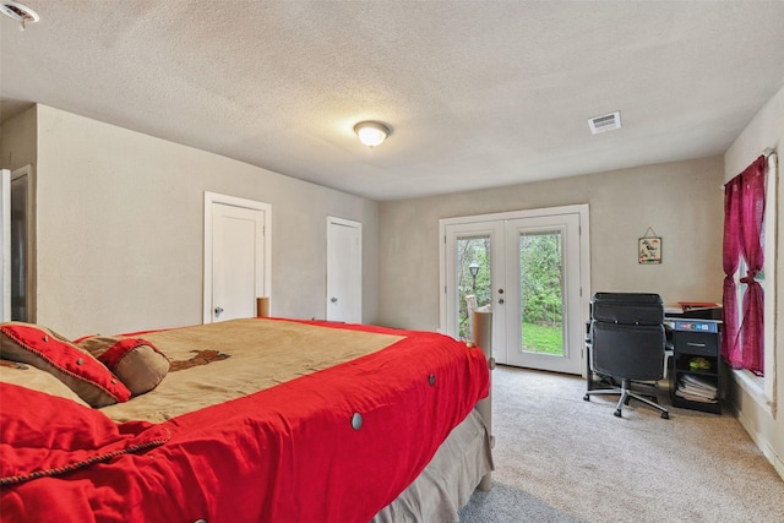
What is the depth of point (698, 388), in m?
3.17
